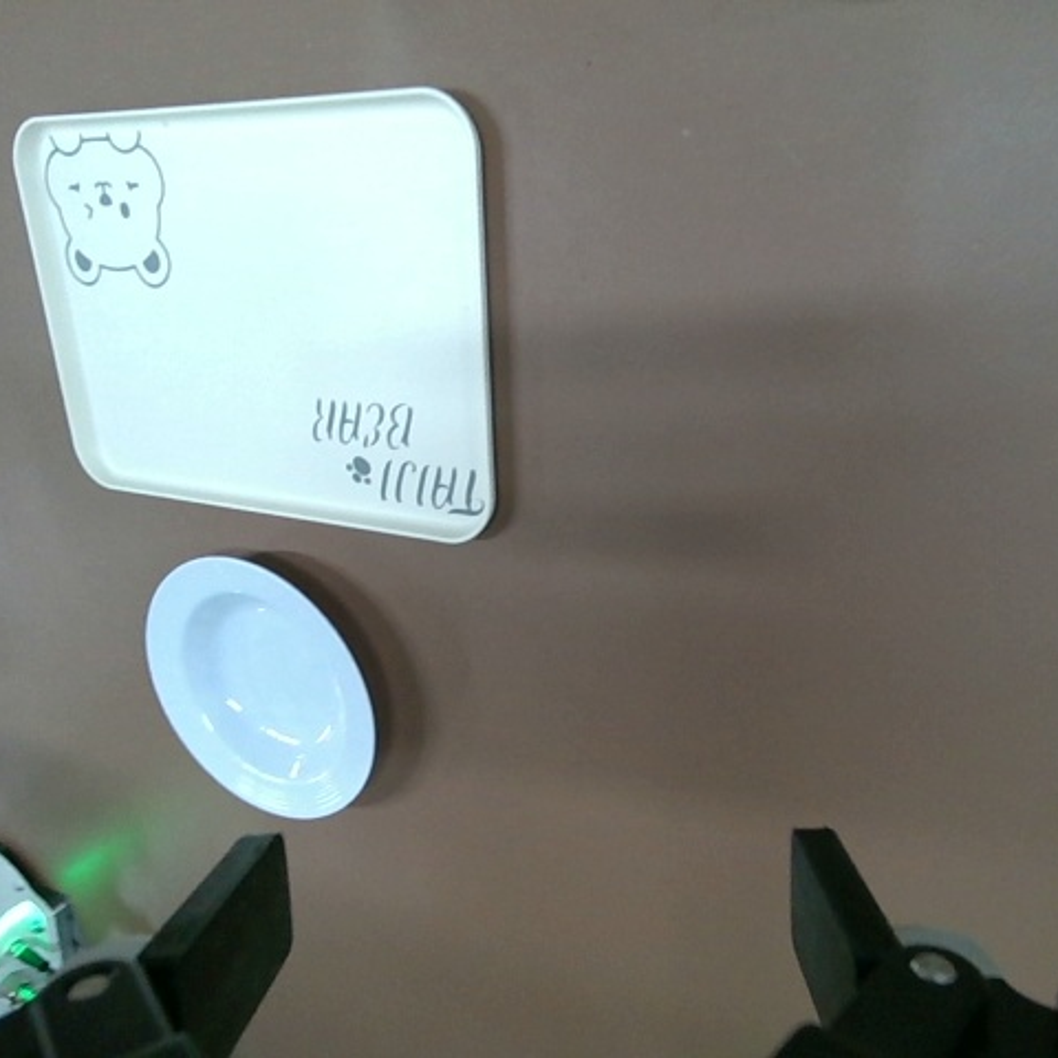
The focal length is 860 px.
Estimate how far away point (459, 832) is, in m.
0.647
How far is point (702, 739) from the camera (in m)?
0.532
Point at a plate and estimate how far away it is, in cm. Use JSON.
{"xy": [258, 691], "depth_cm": 67.6}
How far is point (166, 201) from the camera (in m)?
0.566
